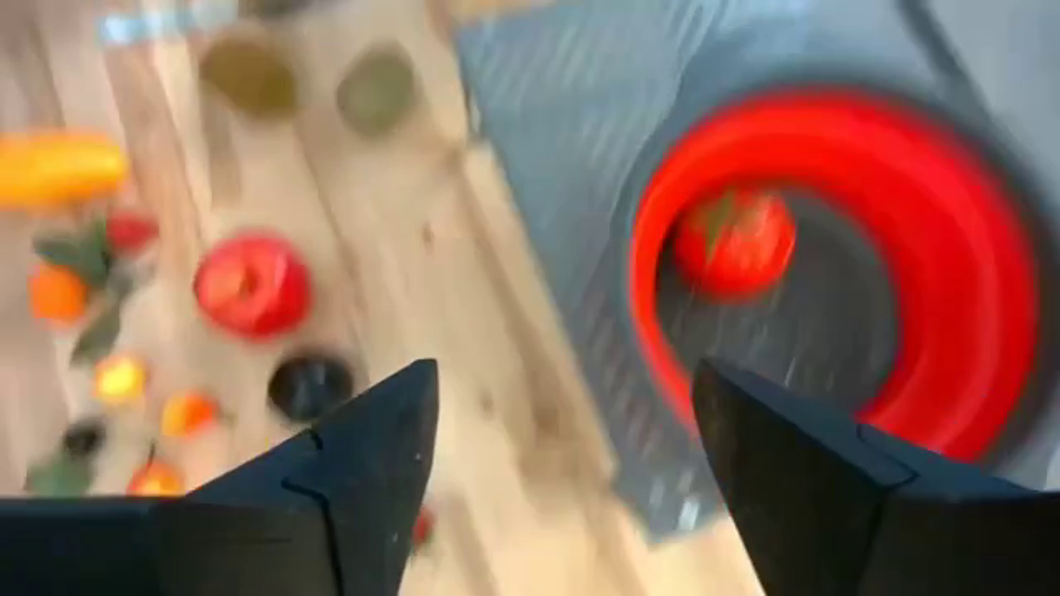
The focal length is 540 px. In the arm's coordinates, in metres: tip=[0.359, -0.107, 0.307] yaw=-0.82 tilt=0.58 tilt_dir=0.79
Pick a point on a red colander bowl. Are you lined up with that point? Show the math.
Red colander bowl: pixel (928, 264)
Going straight down, the gripper lands at: (549, 410)
Offset right in the picture ≈ 0.186 m
Offset up in the picture ≈ 0.070 m
Picture right, in the arm's axes = (cos(yaw), sin(yaw)) = (cos(-0.82), sin(-0.82)) = (0.682, -0.731)
Picture up, in the arm's axes = (-sin(yaw), cos(yaw)) = (0.731, 0.682)
Move = offset right × picture right + offset up × picture up = 0.186 × (0.682, -0.731) + 0.070 × (0.731, 0.682) = (0.178, -0.088) m
New position = tip + move = (0.359, -0.107) + (0.178, -0.088) = (0.537, -0.195) m
Distance to move = √(0.178² + (-0.088)²) = 0.199 m
Lined up (within 0.02 m)? 0.199 ≥ 0.02, so no
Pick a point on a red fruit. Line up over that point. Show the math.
Red fruit: pixel (734, 244)
Going straight down, the gripper lands at: (549, 410)
Offset right in the picture ≈ 0.086 m
Offset up in the picture ≈ 0.076 m
Picture right, in the arm's axes = (cos(yaw), sin(yaw)) = (cos(-0.82), sin(-0.82)) = (0.682, -0.731)
Picture up, in the arm's axes = (-sin(yaw), cos(yaw)) = (0.731, 0.682)
Move = offset right × picture right + offset up × picture up = 0.086 × (0.682, -0.731) + 0.076 × (0.731, 0.682) = (0.114, -0.011) m
New position = tip + move = (0.359, -0.107) + (0.114, -0.011) = (0.473, -0.118) m
Distance to move = √(0.114² + (-0.011)²) = 0.115 m
Already lined up (within 0.02 m)? 0.115 ≥ 0.02, so no
